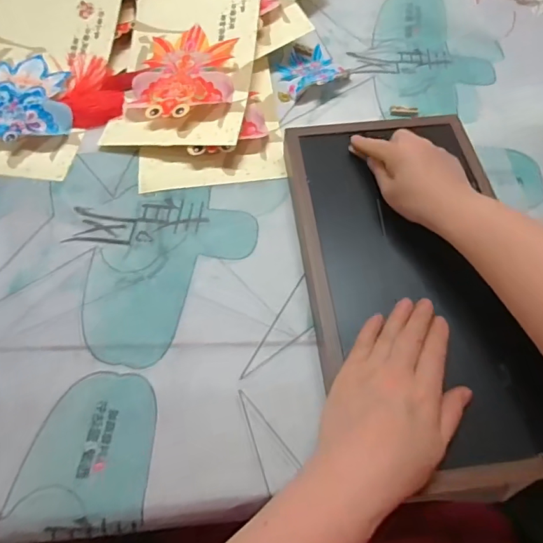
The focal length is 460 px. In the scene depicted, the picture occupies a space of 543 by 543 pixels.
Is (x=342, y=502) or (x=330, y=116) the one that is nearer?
(x=342, y=502)

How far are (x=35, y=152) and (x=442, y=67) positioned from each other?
0.548 metres

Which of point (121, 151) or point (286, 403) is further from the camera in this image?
point (121, 151)

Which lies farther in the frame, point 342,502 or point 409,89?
point 409,89

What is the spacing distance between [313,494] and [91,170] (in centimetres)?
40.5

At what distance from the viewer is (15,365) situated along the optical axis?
0.430 m

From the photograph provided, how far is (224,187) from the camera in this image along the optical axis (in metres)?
0.517

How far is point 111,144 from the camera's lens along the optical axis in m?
0.532

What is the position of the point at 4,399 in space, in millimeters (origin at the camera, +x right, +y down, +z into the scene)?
(-231, 105, 420)

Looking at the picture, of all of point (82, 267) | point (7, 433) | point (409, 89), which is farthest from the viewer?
point (409, 89)

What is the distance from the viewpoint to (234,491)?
1.323 feet

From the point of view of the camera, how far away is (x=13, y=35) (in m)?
0.561

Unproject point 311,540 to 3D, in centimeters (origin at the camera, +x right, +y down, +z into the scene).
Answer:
(2.4, 15.7, 31.3)

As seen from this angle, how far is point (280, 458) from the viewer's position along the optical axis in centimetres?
41.0

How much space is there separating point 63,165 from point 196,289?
0.232 metres

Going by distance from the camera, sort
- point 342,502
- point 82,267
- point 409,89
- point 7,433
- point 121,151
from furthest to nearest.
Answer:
point 409,89 > point 121,151 > point 82,267 > point 7,433 > point 342,502

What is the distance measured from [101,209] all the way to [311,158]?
238mm

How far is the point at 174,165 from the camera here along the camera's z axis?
0.524m

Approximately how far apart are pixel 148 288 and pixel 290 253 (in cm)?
14.7

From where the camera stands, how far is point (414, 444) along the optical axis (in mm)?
336

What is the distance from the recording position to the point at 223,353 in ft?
1.452

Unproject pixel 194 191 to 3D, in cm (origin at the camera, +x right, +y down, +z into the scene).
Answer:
(-8.8, -9.3, 51.2)

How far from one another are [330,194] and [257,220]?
8.4 centimetres
